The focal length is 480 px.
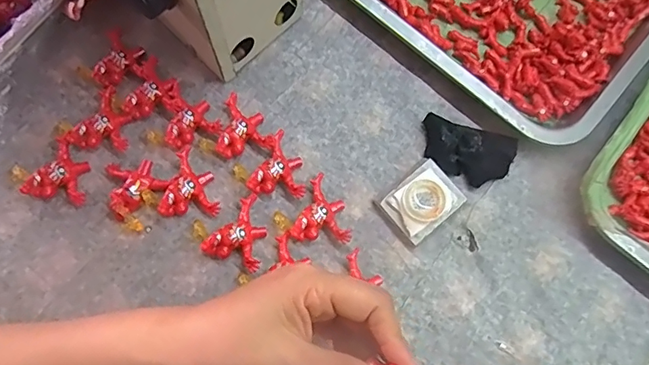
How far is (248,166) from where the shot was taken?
1.133 ft

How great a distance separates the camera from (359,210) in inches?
13.36

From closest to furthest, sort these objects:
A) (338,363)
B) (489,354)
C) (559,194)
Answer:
1. (338,363)
2. (489,354)
3. (559,194)

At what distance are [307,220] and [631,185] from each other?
0.224 m

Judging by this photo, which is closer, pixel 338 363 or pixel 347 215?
pixel 338 363

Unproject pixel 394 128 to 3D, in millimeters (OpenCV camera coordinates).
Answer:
(51, -39, 356)

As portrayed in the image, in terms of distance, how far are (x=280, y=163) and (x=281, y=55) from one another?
3.54 inches

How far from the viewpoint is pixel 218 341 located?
9.21 inches

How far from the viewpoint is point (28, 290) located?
314mm

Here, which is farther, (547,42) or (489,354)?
(547,42)

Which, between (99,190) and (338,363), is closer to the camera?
(338,363)

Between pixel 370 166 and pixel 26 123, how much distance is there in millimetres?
249

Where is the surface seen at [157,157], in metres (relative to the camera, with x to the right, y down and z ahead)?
(-0.119, -0.018, 0.345)

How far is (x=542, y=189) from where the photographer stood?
34.6cm

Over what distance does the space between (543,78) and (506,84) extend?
3.0cm

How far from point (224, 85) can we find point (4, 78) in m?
0.146

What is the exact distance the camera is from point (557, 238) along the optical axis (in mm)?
337

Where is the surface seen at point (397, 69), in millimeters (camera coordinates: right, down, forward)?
(55, -86, 368)

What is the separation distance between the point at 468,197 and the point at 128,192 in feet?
0.764

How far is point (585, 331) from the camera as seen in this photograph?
12.61 inches

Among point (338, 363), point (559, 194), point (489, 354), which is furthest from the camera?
point (559, 194)

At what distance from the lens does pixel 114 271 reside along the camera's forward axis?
0.319 meters

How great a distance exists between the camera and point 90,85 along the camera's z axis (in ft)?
1.160
